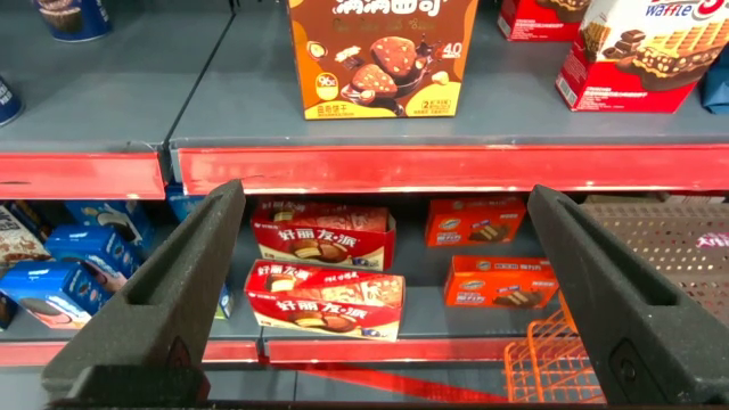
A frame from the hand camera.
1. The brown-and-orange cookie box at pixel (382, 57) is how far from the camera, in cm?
roughly 27.6 cm
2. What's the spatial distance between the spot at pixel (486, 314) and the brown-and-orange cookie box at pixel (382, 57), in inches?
roughly 19.3 in
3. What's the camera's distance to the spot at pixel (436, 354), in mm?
roughly 606 mm
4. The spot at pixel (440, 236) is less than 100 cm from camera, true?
yes
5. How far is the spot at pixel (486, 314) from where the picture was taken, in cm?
roughly 61.7 cm
